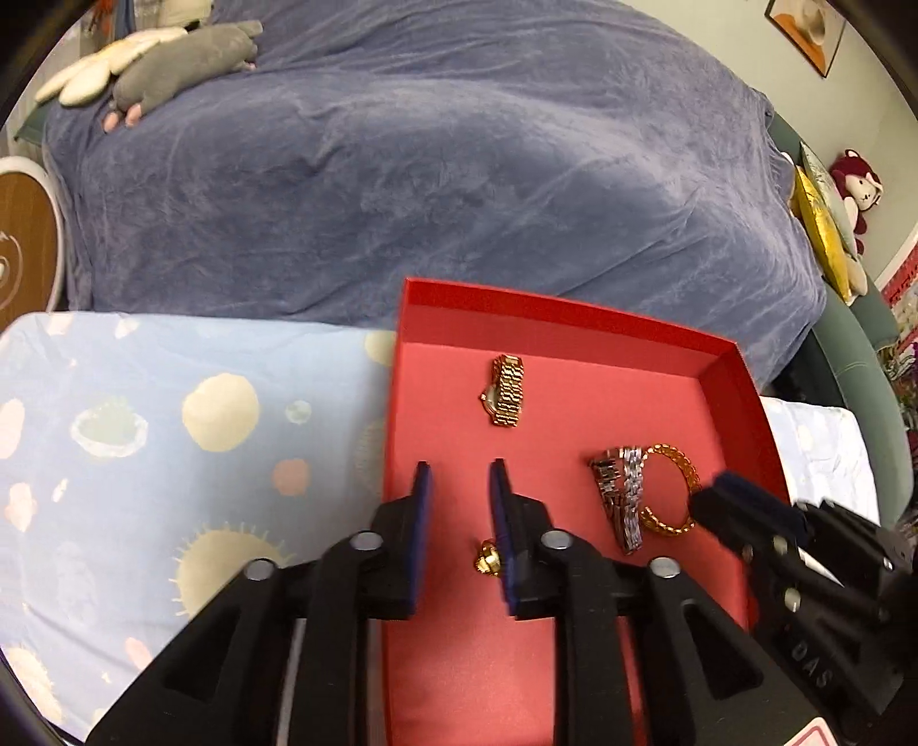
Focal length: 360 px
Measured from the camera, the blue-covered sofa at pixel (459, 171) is 50cm away.
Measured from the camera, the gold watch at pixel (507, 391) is 18cm away.
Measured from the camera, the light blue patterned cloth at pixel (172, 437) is 14cm away.
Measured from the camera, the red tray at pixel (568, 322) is 19cm away.
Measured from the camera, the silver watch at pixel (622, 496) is 16cm away.
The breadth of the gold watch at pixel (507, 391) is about 2cm.
